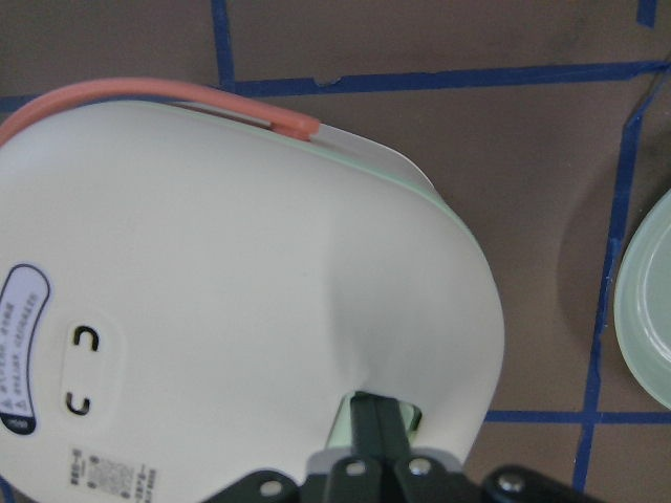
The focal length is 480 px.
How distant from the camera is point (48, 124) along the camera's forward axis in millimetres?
152

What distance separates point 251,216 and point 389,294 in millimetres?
49

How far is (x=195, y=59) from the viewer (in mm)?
297

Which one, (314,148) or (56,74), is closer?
(314,148)

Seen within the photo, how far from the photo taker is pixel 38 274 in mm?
154

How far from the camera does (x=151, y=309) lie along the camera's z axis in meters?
0.152

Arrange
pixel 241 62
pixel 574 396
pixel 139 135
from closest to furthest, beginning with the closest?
1. pixel 139 135
2. pixel 241 62
3. pixel 574 396

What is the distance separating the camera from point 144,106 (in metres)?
0.156

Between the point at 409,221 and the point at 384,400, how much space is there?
0.057 meters

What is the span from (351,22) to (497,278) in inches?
7.36

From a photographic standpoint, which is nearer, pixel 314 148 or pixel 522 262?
pixel 314 148

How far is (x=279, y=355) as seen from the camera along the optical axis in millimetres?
151

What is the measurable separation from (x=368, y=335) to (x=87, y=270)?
0.297 ft

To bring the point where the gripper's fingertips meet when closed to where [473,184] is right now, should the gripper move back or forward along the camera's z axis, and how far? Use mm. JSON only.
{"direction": "forward", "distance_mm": 149}

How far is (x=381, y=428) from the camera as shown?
0.137 meters

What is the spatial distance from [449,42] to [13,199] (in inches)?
9.31

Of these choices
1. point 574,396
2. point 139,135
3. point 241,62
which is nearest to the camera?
point 139,135

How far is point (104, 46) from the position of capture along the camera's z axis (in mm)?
298

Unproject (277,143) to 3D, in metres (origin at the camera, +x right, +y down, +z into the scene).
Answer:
(-0.021, -0.034, 0.156)

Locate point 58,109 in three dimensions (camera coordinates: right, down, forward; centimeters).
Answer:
(-10.2, -5.0, 17.4)

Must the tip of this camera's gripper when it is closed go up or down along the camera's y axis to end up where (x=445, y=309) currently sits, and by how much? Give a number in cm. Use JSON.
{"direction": "up", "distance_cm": 4.1}

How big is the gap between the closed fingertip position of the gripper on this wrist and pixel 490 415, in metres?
0.235

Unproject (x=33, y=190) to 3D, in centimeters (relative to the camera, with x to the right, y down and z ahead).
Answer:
(-9.6, -1.8, 15.0)

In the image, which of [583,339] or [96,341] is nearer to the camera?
[96,341]

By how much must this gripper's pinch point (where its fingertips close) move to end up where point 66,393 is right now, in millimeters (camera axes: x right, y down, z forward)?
(-103, -11, 2)

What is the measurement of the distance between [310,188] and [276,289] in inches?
1.29

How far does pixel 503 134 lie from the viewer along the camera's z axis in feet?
0.975
